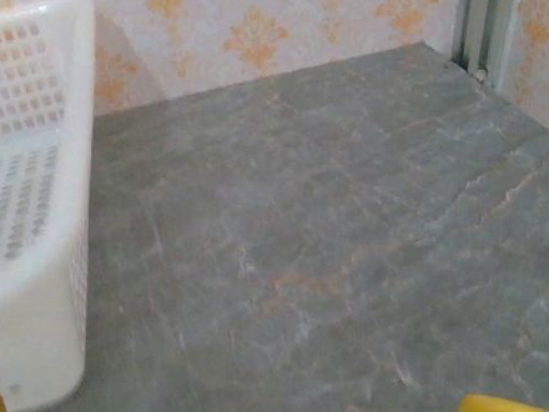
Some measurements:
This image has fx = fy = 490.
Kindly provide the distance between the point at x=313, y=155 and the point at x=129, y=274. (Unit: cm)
15.7
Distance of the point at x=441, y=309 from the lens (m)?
0.240
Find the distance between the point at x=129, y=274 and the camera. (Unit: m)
0.279
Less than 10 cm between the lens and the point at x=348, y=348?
No
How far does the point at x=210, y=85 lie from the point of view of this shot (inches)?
18.3
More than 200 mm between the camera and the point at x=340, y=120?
Yes
